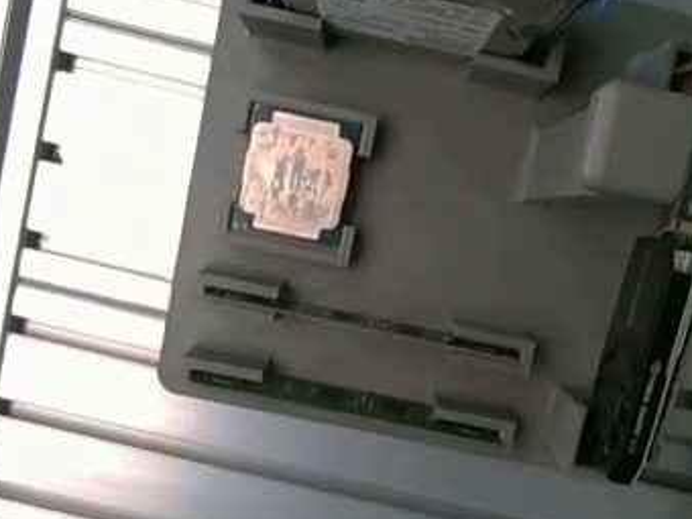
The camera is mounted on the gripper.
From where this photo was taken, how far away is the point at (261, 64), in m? About 0.350 meters.
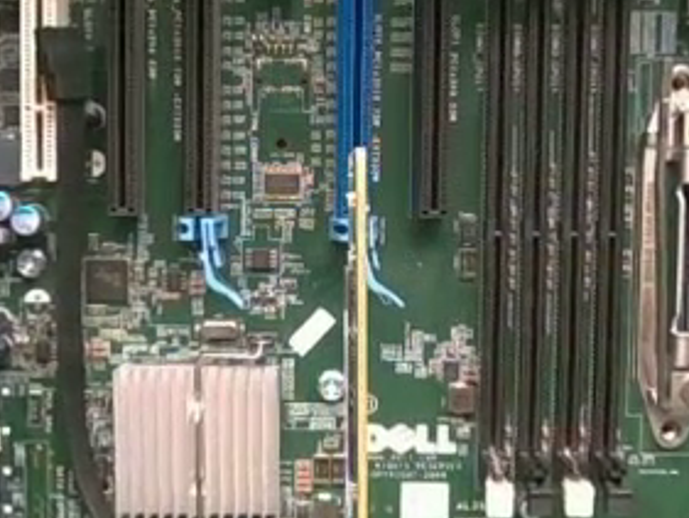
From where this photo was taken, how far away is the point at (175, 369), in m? About 0.259 meters.
